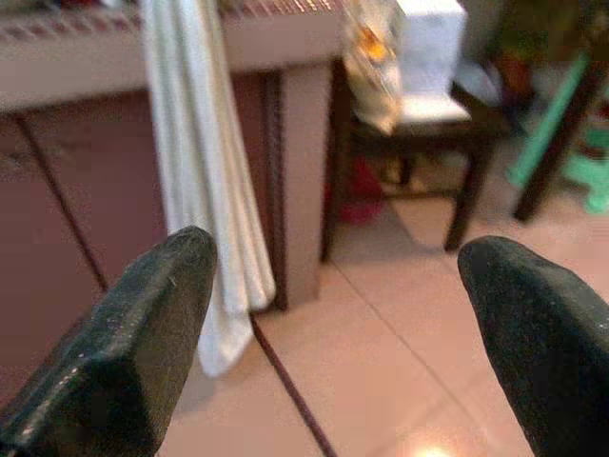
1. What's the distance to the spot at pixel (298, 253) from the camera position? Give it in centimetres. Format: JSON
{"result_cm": 86.8}
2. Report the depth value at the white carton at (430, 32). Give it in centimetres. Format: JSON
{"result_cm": 88.4}
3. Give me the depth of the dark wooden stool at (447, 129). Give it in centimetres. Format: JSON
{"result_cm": 87.3}
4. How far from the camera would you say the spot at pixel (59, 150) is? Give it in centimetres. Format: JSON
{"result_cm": 52.2}
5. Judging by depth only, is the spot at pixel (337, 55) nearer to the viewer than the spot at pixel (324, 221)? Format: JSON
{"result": true}
